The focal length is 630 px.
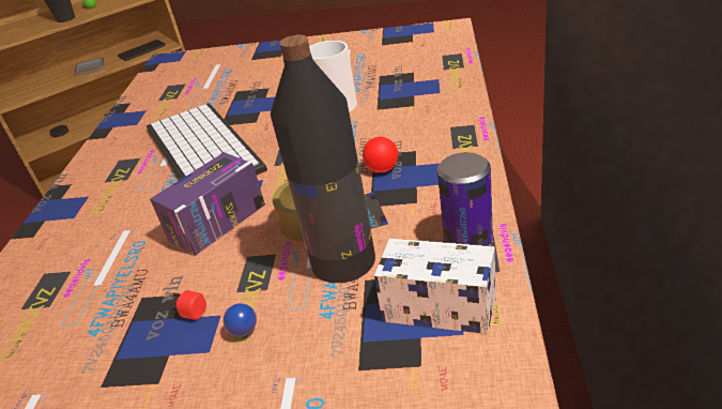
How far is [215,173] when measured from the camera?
0.93 m

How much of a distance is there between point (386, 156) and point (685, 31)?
449mm

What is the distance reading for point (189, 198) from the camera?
34.92 inches

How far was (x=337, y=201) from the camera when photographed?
74.4cm

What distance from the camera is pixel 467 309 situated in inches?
27.39

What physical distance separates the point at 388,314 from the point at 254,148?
50.8cm

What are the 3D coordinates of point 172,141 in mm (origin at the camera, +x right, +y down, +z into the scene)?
(-341, -113, 1163)

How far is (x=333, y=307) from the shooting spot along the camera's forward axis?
784 millimetres

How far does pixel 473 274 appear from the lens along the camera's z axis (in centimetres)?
68.3

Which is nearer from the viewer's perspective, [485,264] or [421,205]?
[485,264]

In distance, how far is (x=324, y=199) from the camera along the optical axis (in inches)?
29.06

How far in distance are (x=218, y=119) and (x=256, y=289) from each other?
0.48m

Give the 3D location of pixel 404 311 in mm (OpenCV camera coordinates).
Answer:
(51, 123, 728)

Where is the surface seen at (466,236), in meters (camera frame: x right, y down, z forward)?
(0.135, 0.040, 0.800)

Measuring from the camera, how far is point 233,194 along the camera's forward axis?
0.93 metres

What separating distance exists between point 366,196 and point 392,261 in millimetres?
256

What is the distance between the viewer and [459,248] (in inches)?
28.34

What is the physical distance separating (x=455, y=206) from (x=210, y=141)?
1.782 ft

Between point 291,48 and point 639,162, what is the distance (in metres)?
0.51
